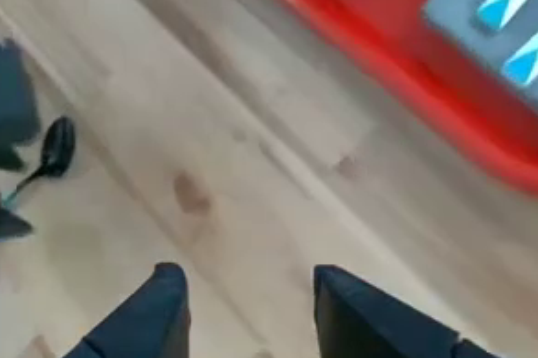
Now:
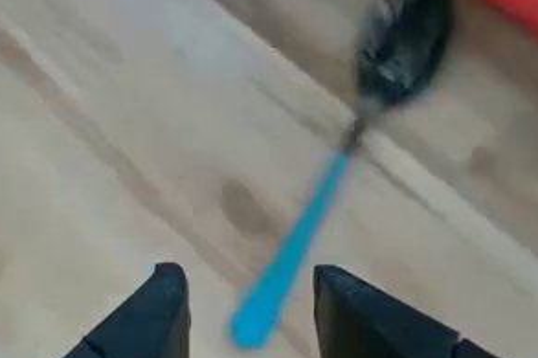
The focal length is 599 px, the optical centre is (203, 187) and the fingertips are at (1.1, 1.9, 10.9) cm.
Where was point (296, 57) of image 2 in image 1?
[226, 81]
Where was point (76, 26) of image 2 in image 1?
[81, 52]
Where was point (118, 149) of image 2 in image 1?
[105, 148]
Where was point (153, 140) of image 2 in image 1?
[129, 140]
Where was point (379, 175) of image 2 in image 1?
[280, 173]
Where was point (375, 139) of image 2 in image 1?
[278, 146]
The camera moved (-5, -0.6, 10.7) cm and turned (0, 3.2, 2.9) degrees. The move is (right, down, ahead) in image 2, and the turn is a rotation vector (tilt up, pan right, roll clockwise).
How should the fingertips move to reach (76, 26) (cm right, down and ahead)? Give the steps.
Same point in image 1: (81, 52)
Lens distortion: small
Corrected for the turn = (81, 52) rotated by (0, -3.2, -2.9) degrees = (39, 57)
Disparity in x = 39 - 76 = -37 px
Pixels from centre = 39 - 203 = -164 px
Depth = (focal length × move right - pixels from centre × move ahead) / disparity = (599 × (-5) - (-164) × 10.7) / (-37) = (-2995 - (-1754.8)) / (-37) = -1240.2 / (-37) = 33.5 cm
Right of the camera = (x - centre x) × depth / focal length = (76 - 203) × 33.5 / 599 = -7.1 cm
Down from the camera = (y - centre y) × depth / focal length = (26 - 187) × 33.5 / 599 = -9.0 cm
Offset = (right, down, depth) - fingertips = (-7.1, -9.0, 33.5) - (1.1, 1.9, 10.9) = (-8.2, -10.9, 22.6) cm
Would the fingertips close on that exact spot? no
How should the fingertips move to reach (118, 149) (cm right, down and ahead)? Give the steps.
Same point in image 1: (105, 148)
Lens distortion: small
Corrected for the turn = (105, 148) rotated by (0, -3.2, -2.9) degrees = (68, 153)
Disparity in x = 68 - 118 = -50 px
Pixels from centre = 68 - 203 = -135 px
Depth = (focal length × move right - pixels from centre × move ahead) / disparity = (599 × (-5) - (-135) × 10.7) / (-50) = (-2995 - (-1444.5)) / (-50) = -1550.5 / (-50) = 31.0 cm
Right of the camera = (x - centre x) × depth / focal length = (118 - 203) × 31.0 / 599 = -4.4 cm
Down from the camera = (y - centre y) × depth / focal length = (149 - 187) × 31.0 / 599 = -2.0 cm
Offset = (right, down, depth) - fingertips = (-4.4, -2.0, 31.0) - (1.1, 1.9, 10.9) = (-5.5, -3.9, 20.1) cm
Would the fingertips close on that exact spot? no
